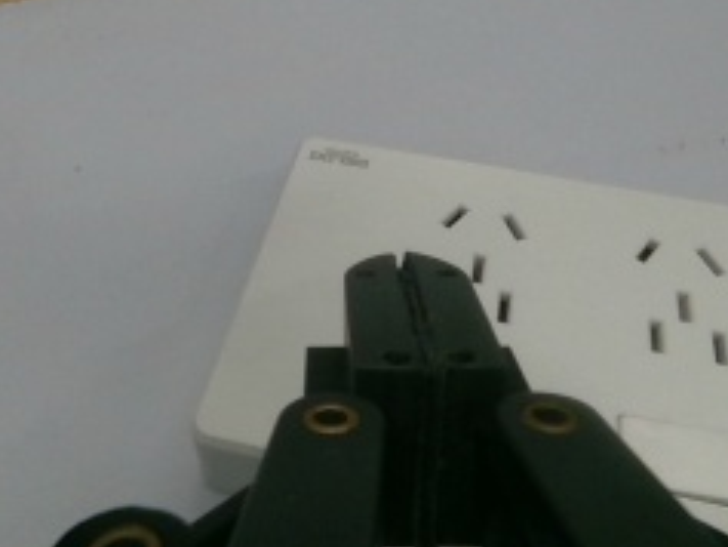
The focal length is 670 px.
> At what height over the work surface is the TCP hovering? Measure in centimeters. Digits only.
4.6
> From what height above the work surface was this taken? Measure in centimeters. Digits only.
13.9
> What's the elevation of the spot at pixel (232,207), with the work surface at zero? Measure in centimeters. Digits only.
0.0
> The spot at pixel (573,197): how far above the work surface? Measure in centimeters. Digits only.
2.5
